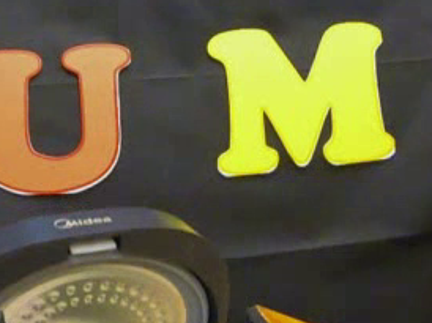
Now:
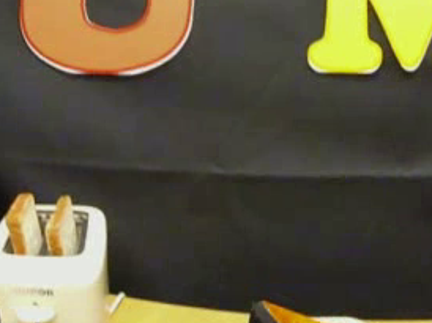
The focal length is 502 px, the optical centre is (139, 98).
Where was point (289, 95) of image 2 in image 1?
[204, 195]
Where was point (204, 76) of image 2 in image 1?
[132, 186]
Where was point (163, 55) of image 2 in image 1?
[98, 177]
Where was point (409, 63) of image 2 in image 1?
[301, 160]
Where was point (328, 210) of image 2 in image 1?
[249, 282]
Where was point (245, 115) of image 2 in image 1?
[171, 216]
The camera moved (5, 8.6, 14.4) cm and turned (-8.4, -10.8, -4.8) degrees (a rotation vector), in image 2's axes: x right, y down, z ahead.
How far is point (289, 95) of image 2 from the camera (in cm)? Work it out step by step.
In image 1: (204, 195)
Lens distortion: too large to triangulate
Depth by eye ~ 64.1 cm
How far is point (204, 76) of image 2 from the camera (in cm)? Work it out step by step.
In image 1: (132, 186)
Lens distortion: too large to triangulate
Depth by eye ~ 65.7 cm
